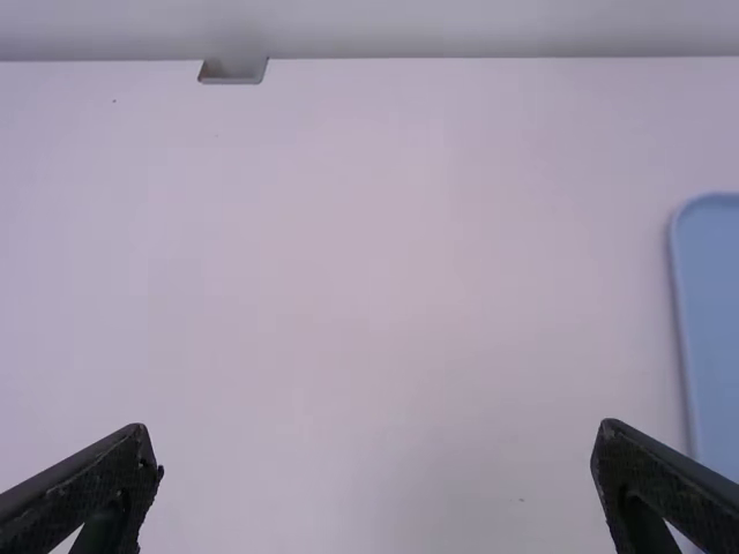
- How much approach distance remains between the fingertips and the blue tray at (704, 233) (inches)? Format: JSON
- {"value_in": 8.6}
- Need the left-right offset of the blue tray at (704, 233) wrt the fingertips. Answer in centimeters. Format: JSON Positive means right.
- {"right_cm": 22.4}
